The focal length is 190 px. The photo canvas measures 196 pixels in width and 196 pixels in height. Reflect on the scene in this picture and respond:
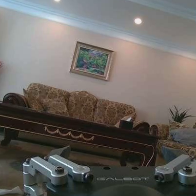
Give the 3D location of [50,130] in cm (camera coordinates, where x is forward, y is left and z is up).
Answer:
(174.2, 43.4, -29.5)

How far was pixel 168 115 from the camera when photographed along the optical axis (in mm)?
4049

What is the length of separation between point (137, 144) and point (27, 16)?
3458mm

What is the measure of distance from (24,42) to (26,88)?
0.924m

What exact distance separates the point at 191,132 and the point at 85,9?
9.461 ft

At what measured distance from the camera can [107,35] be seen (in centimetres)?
407.3

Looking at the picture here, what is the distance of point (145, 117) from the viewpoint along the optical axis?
13.007 ft

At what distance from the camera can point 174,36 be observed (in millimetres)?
3905

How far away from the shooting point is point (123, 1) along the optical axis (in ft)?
10.436

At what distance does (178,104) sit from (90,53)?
218.3 centimetres

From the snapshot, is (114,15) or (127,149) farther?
(114,15)

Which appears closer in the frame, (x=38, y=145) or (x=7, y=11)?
(x=38, y=145)

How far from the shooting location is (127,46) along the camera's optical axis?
4098 millimetres

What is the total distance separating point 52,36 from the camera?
394.5 centimetres

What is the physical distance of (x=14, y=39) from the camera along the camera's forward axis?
385.9 centimetres

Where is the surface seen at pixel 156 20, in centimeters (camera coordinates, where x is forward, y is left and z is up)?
(349.1, -106.6, 142.2)

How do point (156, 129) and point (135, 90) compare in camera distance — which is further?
point (135, 90)
